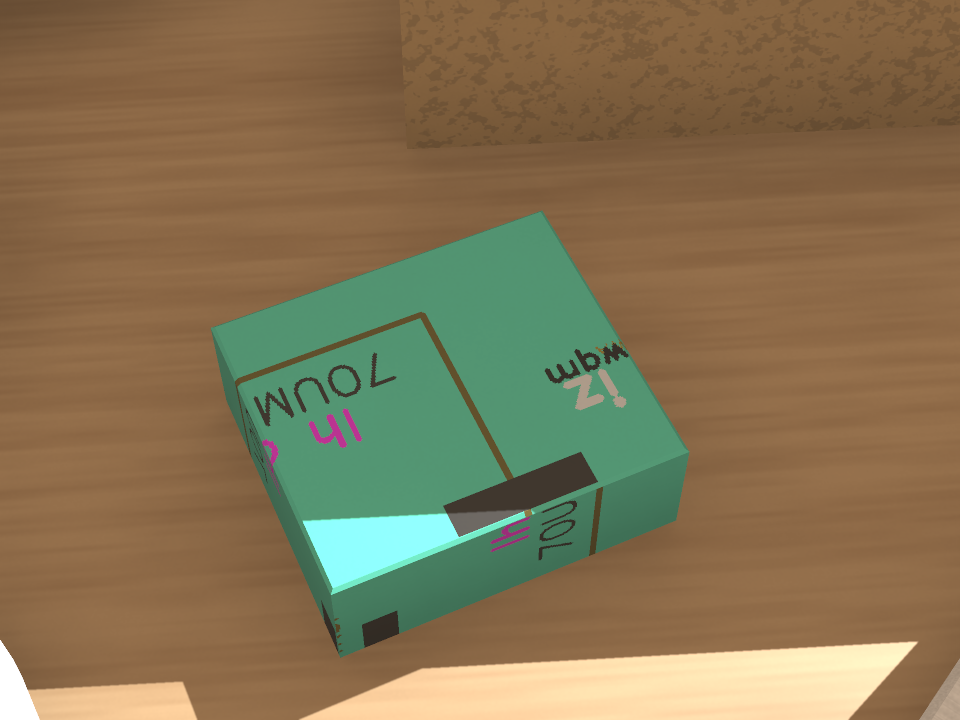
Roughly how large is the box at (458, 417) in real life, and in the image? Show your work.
Actual size ≈ 8.0 cm
Endpoints: (268, 495), (626, 349)
Size in the image = √((626 - 268)² + (495 - 349)²) = 387 px
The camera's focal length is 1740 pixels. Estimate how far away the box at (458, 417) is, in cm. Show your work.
Depth = focal length · actual size / size in the image = 1740 · 8.0 / 387 = 36.0 cm
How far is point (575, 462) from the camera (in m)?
0.347
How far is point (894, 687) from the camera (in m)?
0.351
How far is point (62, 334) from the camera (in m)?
0.400
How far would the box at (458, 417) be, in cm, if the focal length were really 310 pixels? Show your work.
Depth = focal length · actual size / size in the image = 310 · 8.0 / 387 = 6.4 cm
